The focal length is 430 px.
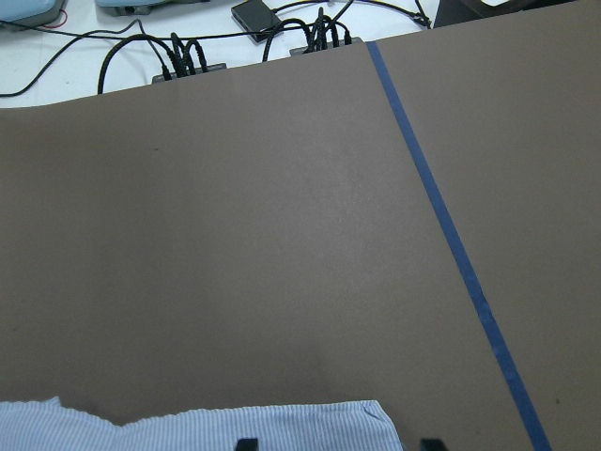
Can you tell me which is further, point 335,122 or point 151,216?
point 335,122

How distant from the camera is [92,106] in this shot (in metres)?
0.403

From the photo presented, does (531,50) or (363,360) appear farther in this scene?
(531,50)

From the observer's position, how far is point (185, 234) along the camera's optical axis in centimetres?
33.7

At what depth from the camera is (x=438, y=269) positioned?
314mm

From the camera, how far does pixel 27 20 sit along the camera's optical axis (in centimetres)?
60.0

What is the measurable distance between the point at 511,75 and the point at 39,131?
0.432 metres

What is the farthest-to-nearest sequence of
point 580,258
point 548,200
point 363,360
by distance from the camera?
point 548,200 → point 580,258 → point 363,360

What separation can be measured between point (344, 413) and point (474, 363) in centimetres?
9.2

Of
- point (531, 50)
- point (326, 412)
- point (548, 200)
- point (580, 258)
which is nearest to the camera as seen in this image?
point (326, 412)

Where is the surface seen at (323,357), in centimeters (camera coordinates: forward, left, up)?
(28.9, -1.5, -8.9)

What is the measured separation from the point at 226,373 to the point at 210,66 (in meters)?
0.396

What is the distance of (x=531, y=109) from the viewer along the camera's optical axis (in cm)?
37.9

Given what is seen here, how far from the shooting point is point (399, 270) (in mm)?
315

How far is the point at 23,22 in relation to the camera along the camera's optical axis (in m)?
0.601

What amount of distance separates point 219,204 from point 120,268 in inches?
3.47

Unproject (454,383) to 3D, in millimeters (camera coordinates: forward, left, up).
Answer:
(278, -98, -102)

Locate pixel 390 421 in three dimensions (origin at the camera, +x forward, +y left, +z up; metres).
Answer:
(0.265, -0.054, -0.120)

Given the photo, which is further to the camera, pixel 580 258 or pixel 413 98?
pixel 413 98

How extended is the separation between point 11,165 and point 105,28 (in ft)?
1.088

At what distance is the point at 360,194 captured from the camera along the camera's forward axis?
347 mm

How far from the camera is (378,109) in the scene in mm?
387

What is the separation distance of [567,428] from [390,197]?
0.190 m
